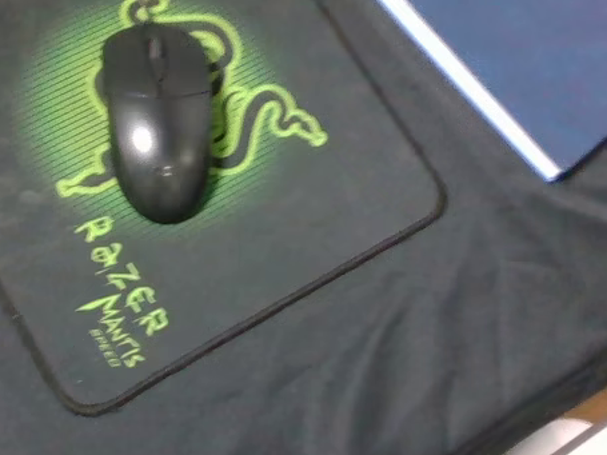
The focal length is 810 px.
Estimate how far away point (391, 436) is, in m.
0.429
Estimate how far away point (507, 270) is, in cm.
46.4
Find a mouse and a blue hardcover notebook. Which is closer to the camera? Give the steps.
Mouse: pixel (154, 76), depth ≈ 41.9 cm
Blue hardcover notebook: pixel (556, 48), depth ≈ 49.9 cm
Compare the depths: 41.9 < 49.9
Closer: mouse
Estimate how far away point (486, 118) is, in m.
0.485
